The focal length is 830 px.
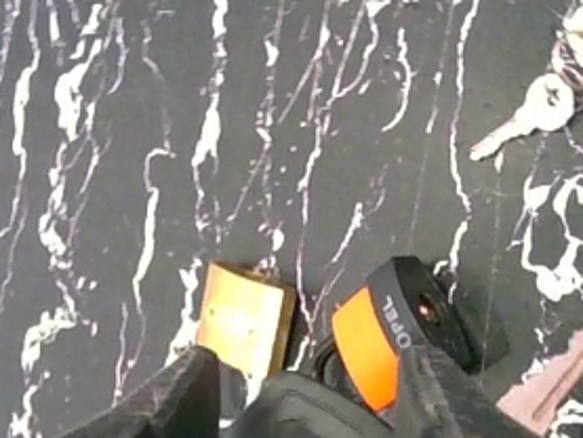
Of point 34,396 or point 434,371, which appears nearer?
point 434,371

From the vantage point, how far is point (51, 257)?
0.494m

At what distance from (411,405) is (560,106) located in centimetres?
17.4

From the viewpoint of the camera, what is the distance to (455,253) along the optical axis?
0.995ft

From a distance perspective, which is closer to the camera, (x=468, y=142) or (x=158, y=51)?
(x=468, y=142)

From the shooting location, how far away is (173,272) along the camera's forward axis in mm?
415

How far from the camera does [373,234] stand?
0.330 metres

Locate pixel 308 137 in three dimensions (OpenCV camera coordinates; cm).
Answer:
(0.8, -3.4, 35.7)

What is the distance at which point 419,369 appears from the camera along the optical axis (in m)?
0.127

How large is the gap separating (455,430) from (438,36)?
0.782ft

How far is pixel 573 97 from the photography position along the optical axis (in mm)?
273

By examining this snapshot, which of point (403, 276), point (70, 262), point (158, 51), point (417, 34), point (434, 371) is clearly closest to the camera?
point (434, 371)

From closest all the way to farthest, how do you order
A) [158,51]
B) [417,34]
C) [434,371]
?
[434,371] → [417,34] → [158,51]

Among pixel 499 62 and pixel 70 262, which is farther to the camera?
pixel 70 262

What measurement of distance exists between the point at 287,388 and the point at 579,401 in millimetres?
128

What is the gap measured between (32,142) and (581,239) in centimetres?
35.5

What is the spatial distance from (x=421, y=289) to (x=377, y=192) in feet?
0.163

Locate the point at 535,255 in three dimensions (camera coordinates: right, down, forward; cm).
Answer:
(8.4, 1.3, 28.1)

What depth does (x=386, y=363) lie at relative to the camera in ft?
0.968

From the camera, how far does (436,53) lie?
0.314 m

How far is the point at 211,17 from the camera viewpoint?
0.405 metres

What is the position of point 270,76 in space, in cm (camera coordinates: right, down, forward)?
(-0.9, -6.3, 37.5)

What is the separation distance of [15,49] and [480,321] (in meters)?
0.366
